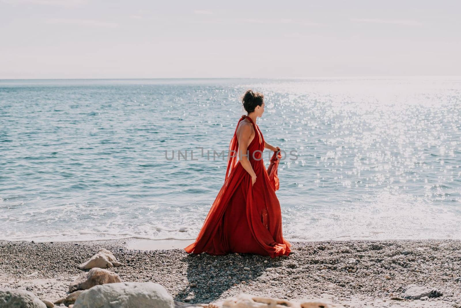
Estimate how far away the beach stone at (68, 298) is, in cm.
415.6
